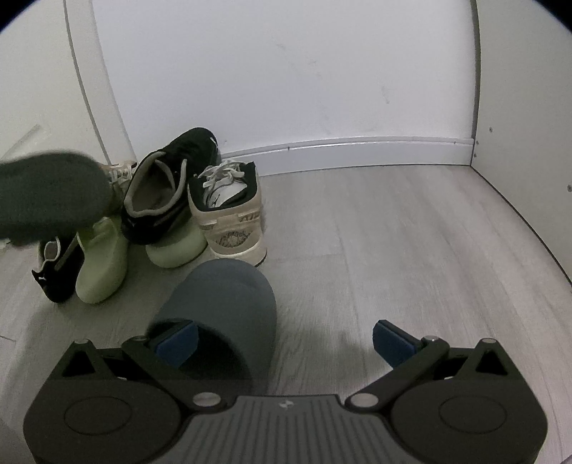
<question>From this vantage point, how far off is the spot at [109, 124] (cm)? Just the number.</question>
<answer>41.0</answer>
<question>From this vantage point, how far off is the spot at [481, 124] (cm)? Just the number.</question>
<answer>38.4</answer>
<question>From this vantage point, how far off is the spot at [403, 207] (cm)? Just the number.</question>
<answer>38.3</answer>
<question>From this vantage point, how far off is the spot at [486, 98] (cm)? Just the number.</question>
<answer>33.7</answer>
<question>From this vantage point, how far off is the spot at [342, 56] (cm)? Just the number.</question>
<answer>35.4</answer>
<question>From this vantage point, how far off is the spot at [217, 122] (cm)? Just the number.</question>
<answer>43.9</answer>
